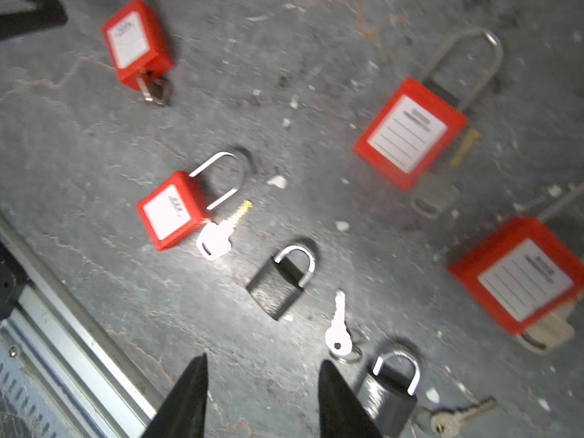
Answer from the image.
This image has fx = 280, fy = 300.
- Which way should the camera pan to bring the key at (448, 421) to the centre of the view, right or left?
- Right
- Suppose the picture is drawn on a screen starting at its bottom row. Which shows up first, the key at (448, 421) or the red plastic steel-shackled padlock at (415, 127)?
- The key
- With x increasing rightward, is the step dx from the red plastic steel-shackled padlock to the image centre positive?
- No
